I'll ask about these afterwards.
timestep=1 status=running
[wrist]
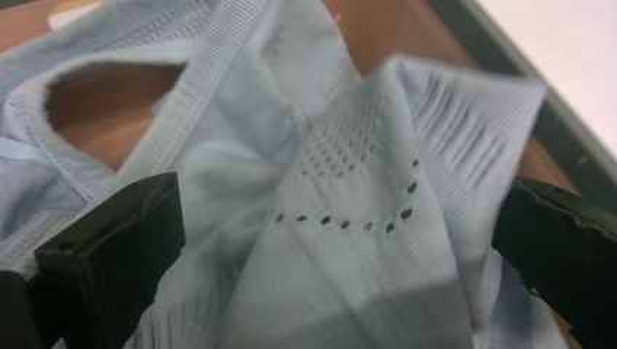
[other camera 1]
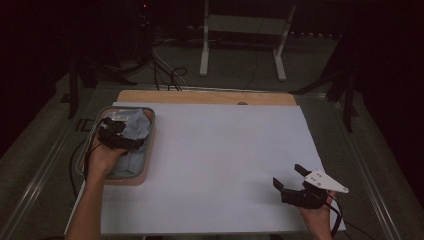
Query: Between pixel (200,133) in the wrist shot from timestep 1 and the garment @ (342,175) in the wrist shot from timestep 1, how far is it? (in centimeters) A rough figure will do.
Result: 7 centimeters
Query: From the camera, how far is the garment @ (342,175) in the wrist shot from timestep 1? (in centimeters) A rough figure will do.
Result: 9 centimeters
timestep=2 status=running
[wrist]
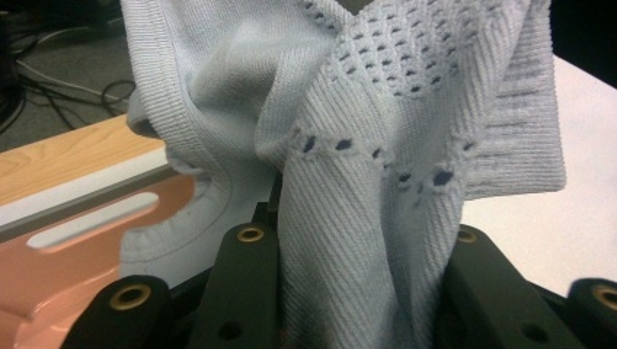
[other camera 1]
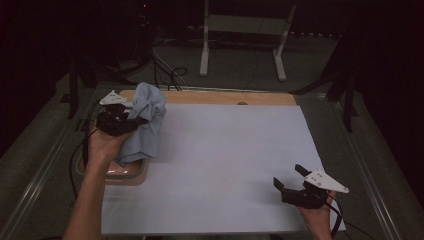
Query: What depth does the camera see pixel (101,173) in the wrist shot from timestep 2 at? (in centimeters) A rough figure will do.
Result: 32 centimeters
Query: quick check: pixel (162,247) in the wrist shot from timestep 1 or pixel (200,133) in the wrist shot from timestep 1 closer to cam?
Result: pixel (162,247) in the wrist shot from timestep 1
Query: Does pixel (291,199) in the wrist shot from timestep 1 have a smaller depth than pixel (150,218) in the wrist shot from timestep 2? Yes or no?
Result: yes
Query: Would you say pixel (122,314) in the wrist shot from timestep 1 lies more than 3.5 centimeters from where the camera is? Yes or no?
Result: yes
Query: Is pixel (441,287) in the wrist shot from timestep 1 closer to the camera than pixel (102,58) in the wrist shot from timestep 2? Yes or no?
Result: yes
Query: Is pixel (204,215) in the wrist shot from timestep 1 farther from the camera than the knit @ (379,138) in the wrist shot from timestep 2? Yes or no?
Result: yes
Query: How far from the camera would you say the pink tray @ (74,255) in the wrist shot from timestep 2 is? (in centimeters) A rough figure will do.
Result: 23 centimeters
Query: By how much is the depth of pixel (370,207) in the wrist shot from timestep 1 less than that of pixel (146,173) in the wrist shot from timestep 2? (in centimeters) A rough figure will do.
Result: 14 centimeters
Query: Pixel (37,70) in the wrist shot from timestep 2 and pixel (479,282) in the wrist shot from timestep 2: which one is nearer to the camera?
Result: pixel (479,282) in the wrist shot from timestep 2
